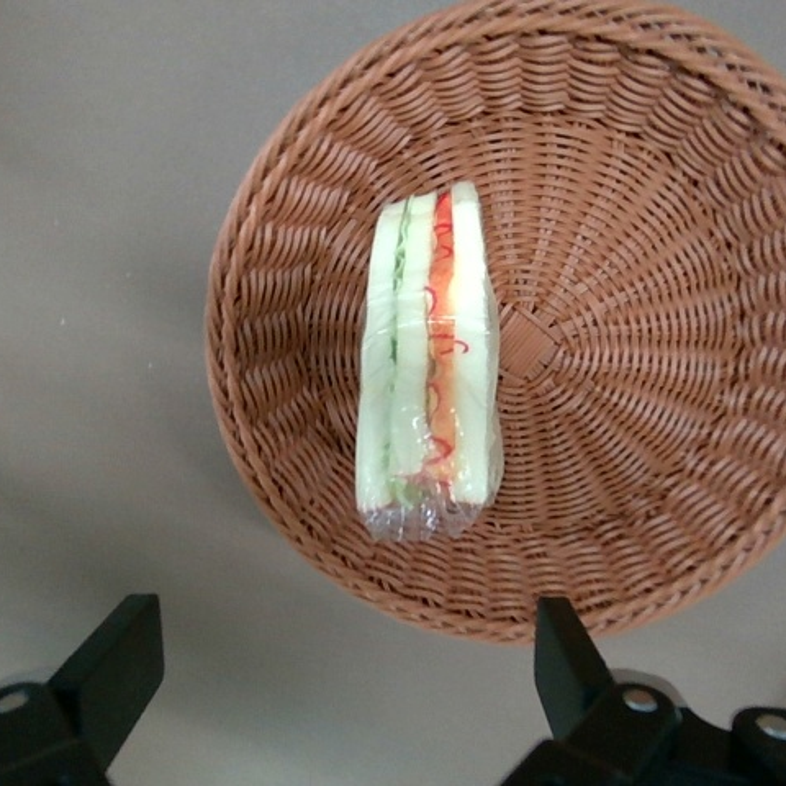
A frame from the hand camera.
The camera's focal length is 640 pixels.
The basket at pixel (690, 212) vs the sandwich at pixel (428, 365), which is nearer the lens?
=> The sandwich.
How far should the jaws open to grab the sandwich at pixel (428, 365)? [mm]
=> 54 millimetres.
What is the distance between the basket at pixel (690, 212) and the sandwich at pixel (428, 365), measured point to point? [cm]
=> 16.0 centimetres.
